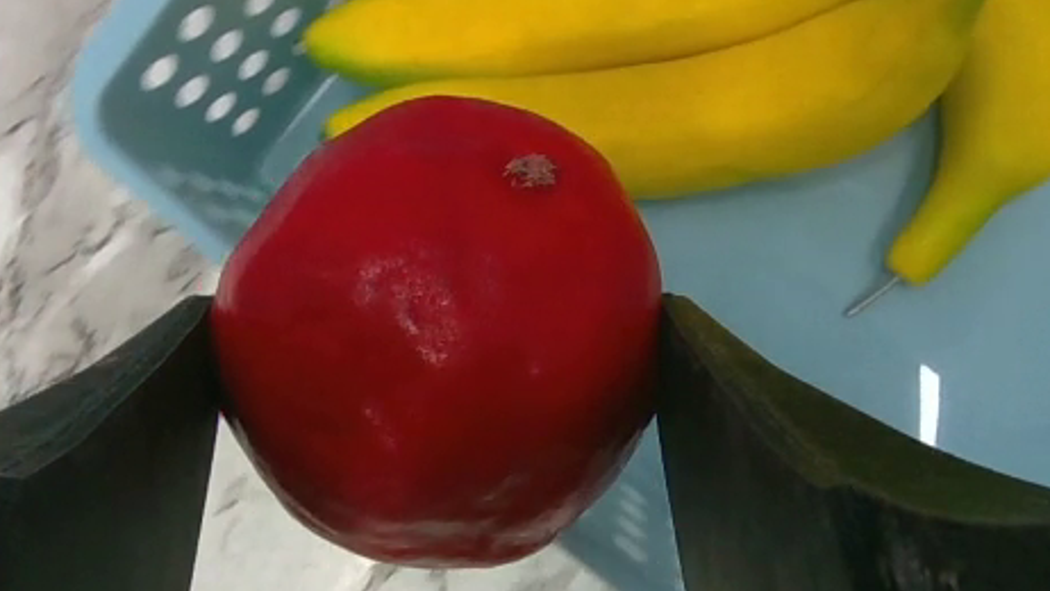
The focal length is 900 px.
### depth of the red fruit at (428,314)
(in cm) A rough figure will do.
11 cm

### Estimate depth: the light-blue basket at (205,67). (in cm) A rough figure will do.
22 cm

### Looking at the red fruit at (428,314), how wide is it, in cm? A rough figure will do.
6 cm

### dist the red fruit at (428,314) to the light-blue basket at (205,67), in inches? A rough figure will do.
5 in

